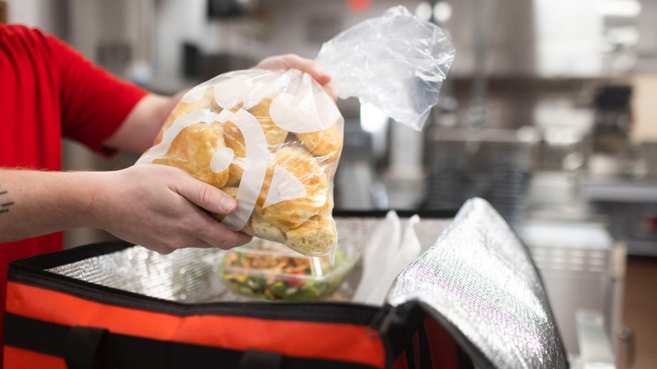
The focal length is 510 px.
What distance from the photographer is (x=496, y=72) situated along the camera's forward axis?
14.4 ft

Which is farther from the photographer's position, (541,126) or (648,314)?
(541,126)

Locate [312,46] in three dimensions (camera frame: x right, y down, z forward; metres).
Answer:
(-0.15, -1.31, 4.86)

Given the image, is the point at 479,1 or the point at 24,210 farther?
the point at 479,1

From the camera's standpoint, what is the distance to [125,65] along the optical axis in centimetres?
246

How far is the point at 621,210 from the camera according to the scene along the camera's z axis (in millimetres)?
3732

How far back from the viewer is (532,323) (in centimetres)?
57

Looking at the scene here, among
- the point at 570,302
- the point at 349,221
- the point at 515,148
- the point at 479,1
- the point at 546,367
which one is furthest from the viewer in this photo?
the point at 479,1

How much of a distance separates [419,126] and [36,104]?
0.69m

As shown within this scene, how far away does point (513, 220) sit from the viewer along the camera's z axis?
5.57 feet

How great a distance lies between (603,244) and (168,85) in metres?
2.36

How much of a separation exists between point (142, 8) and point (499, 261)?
2.42 meters

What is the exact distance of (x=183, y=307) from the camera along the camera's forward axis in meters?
0.51

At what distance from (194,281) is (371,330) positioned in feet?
1.75

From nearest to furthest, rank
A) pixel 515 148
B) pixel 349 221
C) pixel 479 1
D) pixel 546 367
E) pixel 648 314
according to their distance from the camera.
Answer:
pixel 546 367 < pixel 349 221 < pixel 515 148 < pixel 648 314 < pixel 479 1

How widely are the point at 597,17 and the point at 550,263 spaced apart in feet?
10.9

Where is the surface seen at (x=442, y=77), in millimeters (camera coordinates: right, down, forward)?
(167, -156, 750)

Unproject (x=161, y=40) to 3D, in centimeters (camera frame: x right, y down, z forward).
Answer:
(-107, -93, 329)

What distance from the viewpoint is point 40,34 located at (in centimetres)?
98

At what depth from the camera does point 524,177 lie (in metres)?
1.83

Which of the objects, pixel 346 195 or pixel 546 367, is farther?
pixel 346 195

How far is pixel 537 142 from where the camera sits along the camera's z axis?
3.98 meters

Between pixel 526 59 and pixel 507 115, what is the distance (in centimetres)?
51
